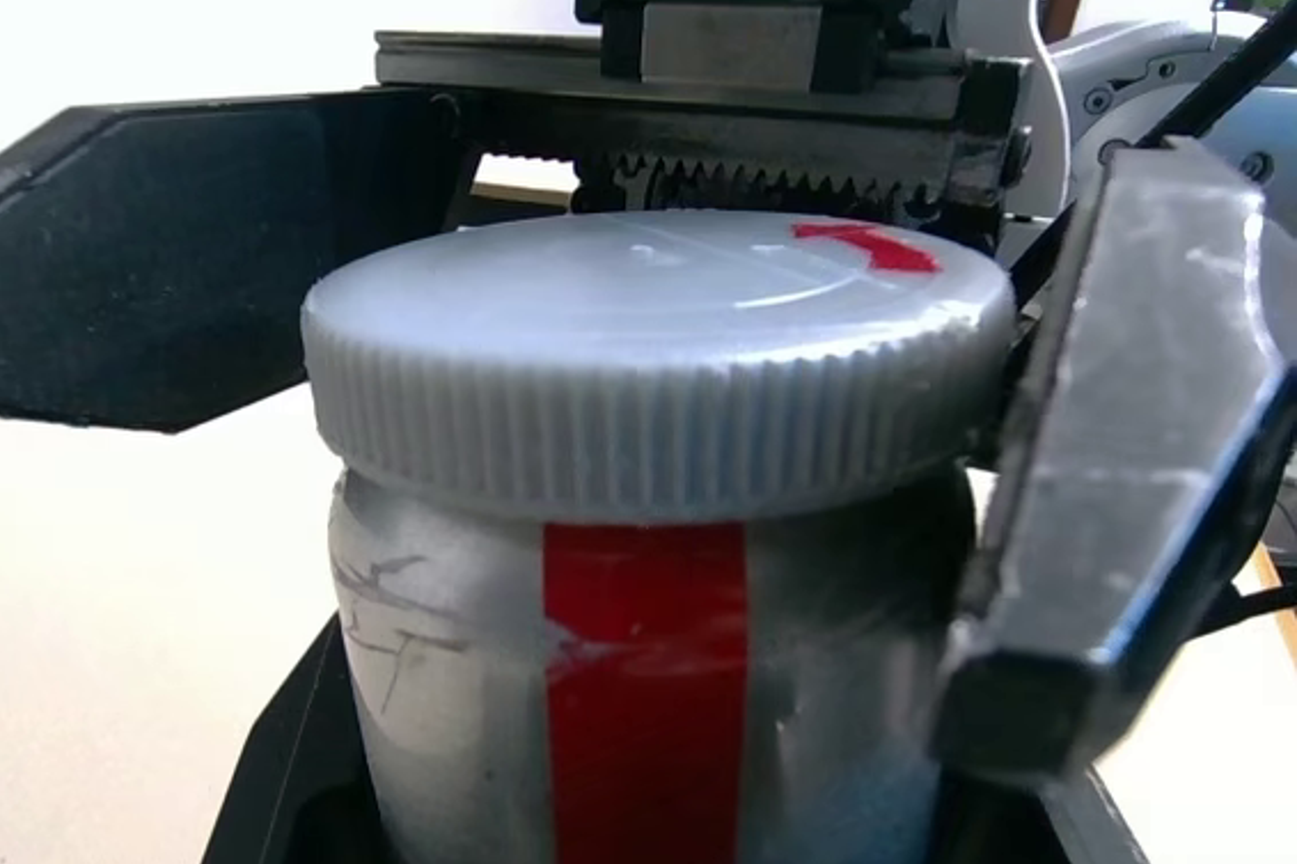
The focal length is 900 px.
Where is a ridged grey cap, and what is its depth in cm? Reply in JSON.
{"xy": [642, 365], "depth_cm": 5.5}
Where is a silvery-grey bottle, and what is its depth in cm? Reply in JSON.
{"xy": [651, 523], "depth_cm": 5.9}
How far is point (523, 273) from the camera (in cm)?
7.3
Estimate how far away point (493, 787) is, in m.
0.068
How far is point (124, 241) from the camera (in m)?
0.091
